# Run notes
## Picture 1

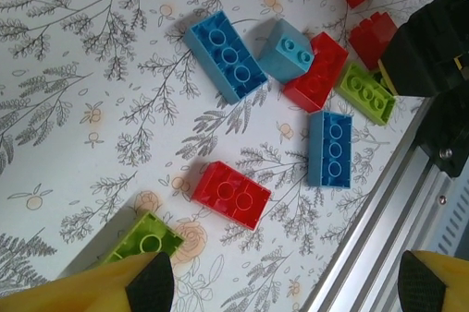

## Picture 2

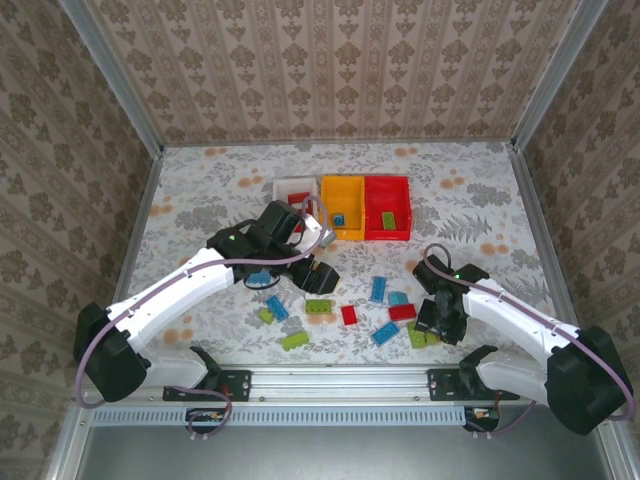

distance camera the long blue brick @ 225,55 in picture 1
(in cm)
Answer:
27.8cm
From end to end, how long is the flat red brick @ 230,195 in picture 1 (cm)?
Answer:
5.1cm
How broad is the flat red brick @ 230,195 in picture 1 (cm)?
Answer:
3.0cm
